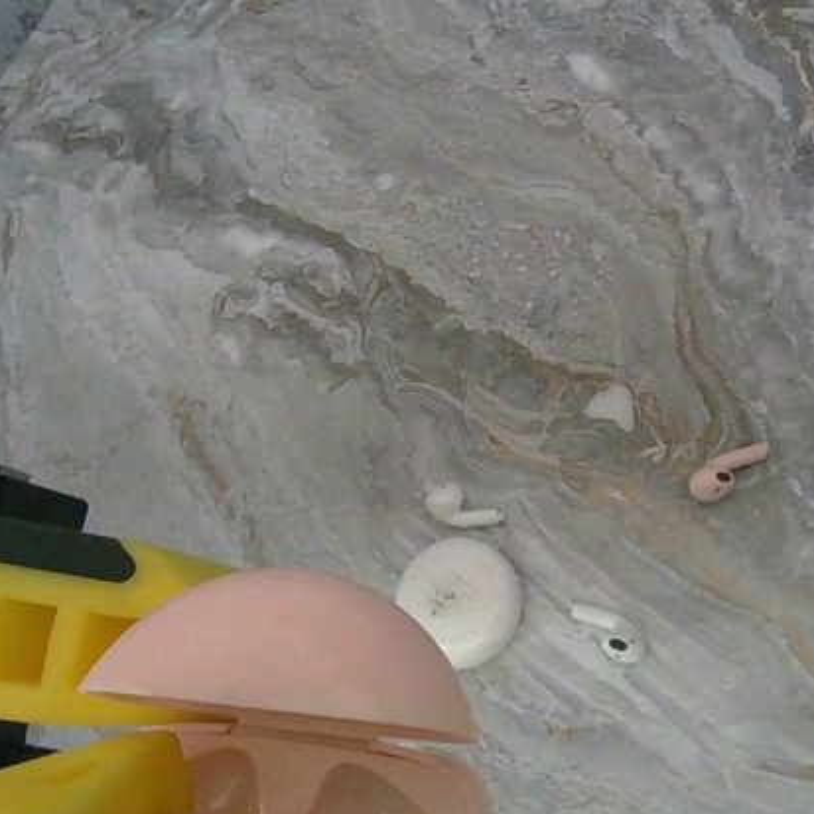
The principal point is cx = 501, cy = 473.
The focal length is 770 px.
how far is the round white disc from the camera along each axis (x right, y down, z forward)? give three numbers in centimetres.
-1.5, 4.6, 28.6
